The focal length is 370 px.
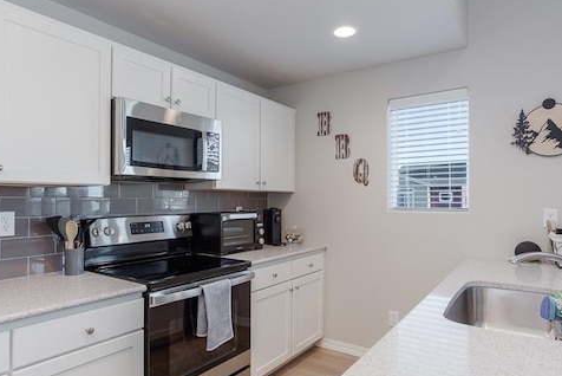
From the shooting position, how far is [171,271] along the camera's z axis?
201 cm

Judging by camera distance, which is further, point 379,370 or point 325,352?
point 325,352

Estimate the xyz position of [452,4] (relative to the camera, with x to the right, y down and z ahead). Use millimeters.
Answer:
(918, -977, 2001)

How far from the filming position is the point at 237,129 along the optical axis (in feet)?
8.95

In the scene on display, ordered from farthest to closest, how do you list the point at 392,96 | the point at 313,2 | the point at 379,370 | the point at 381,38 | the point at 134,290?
the point at 392,96, the point at 381,38, the point at 313,2, the point at 134,290, the point at 379,370

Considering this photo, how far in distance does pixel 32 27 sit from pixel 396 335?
1.89m

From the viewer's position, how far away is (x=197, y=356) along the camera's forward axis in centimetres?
191

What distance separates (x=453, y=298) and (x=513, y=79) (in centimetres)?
163

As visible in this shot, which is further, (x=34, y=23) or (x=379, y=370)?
(x=34, y=23)

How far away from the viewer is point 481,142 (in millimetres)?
2454

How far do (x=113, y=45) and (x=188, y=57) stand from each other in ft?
2.89

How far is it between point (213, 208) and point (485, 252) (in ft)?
6.56

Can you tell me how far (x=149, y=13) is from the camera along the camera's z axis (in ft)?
7.11

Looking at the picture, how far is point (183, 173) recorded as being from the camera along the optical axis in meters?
2.27

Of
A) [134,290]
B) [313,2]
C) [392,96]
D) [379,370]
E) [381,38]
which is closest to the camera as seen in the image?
[379,370]

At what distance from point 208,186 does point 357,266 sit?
134 centimetres

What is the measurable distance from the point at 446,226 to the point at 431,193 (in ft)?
0.89

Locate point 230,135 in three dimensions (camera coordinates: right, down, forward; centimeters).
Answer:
(-36, -37, 267)

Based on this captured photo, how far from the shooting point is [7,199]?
182cm

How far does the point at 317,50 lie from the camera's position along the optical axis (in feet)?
8.53

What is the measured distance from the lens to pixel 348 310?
2.99 meters

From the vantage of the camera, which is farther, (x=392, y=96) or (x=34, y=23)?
(x=392, y=96)

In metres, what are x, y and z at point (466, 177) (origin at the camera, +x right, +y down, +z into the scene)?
(1.28, -0.07, 2.53)
